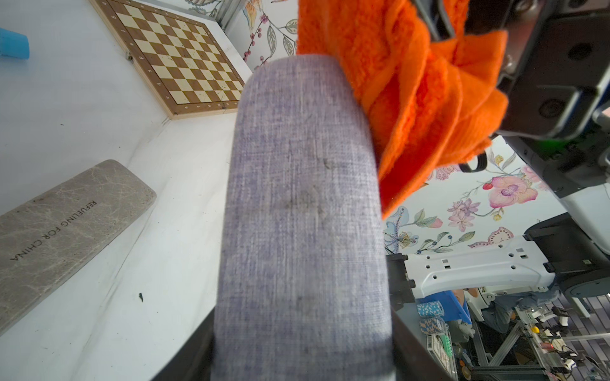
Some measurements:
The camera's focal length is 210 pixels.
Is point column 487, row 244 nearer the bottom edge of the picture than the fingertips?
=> no
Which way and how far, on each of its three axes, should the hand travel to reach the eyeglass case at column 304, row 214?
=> 0.1 centimetres right, 4.8 centimetres up, 0.3 centimetres back
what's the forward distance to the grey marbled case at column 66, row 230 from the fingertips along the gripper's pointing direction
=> 9.5 centimetres
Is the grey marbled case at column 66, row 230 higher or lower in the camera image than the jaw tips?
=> higher
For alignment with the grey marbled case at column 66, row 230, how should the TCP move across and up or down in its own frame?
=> 21.6 centimetres left, 3.5 centimetres down
